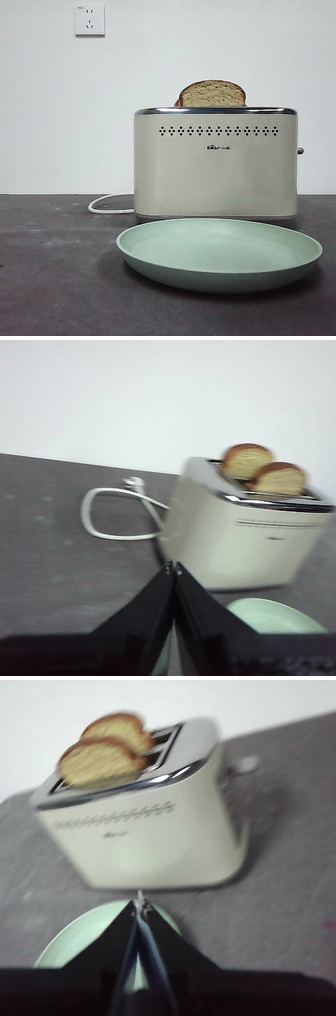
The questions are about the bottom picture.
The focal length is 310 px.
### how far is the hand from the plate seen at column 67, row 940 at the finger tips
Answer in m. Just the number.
0.318

